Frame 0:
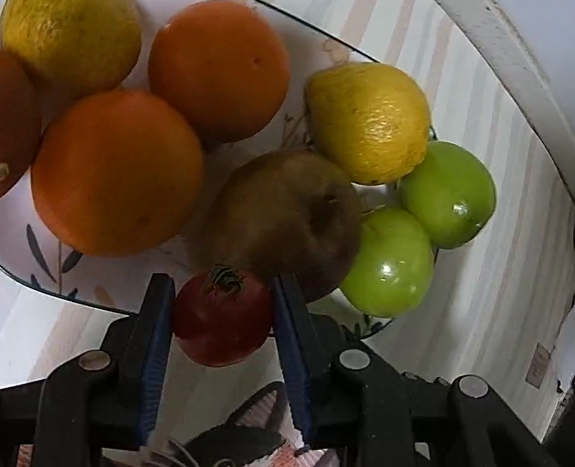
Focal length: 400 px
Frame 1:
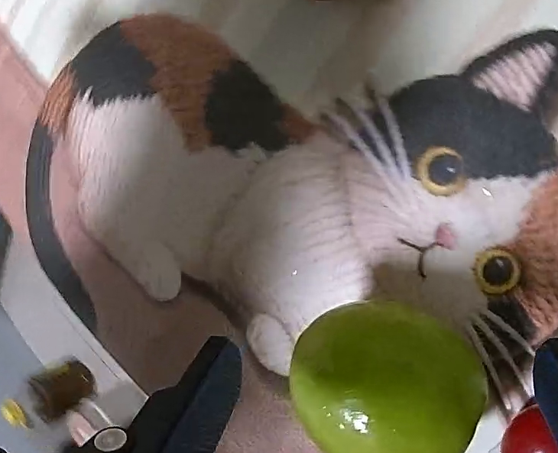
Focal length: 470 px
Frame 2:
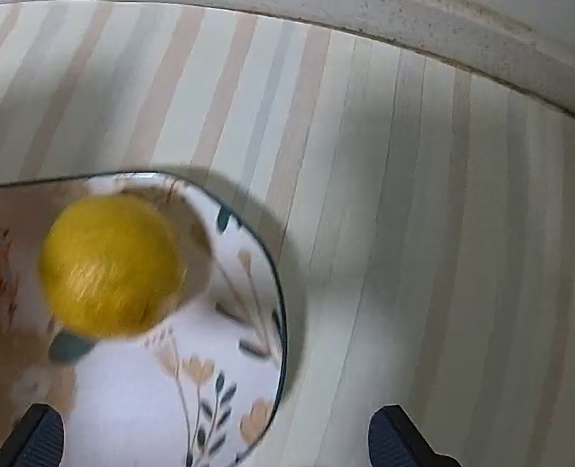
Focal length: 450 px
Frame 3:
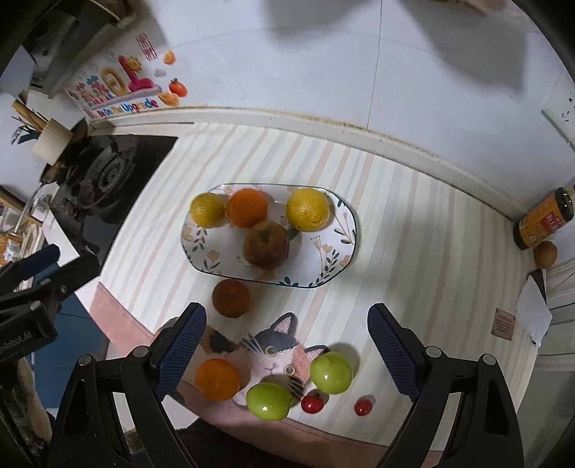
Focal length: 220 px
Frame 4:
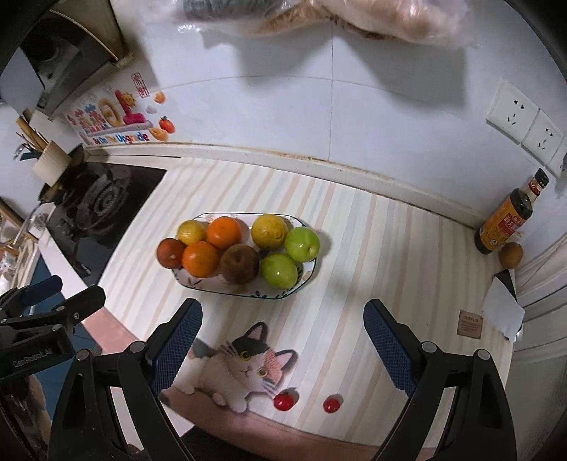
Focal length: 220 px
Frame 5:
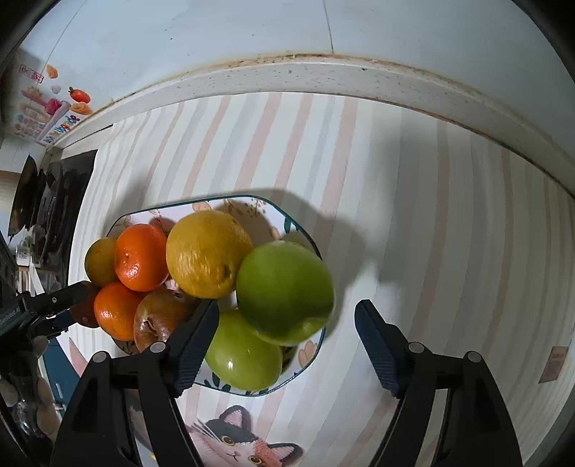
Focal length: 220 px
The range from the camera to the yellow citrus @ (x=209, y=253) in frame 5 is 0.123 meters.
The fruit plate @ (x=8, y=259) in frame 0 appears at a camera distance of 0.126 meters.
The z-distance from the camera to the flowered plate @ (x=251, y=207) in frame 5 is 0.164 meters.
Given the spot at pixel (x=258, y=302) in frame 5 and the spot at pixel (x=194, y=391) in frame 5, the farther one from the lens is the spot at pixel (x=194, y=391) in frame 5.
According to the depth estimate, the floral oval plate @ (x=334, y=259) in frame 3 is 0.311 meters from the camera.
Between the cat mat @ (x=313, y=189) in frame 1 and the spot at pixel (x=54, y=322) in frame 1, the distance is 1.549 meters.
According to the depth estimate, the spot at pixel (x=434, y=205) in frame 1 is 0.153 meters from the camera.
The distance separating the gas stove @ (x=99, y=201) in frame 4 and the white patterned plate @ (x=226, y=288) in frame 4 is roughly 0.551 meters.
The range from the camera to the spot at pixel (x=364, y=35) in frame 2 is 0.270 meters.
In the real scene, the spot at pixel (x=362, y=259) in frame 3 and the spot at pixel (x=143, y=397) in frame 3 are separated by 0.317 meters, point to point.
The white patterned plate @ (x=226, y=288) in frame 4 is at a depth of 0.357 meters.
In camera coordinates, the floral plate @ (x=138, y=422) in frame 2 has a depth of 0.189 meters.
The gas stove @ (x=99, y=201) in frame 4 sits 0.510 meters from the camera.
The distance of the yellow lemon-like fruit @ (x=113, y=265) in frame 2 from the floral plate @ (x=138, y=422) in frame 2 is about 0.086 meters.
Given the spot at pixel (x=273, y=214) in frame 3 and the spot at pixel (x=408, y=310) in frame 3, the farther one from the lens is the spot at pixel (x=273, y=214) in frame 3.
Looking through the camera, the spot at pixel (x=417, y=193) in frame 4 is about 0.388 meters away.
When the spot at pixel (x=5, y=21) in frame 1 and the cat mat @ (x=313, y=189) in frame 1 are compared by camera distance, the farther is the spot at pixel (x=5, y=21) in frame 1.
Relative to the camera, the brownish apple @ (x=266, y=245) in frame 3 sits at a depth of 0.280 meters.
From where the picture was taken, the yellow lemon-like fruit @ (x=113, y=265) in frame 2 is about 0.153 meters away.
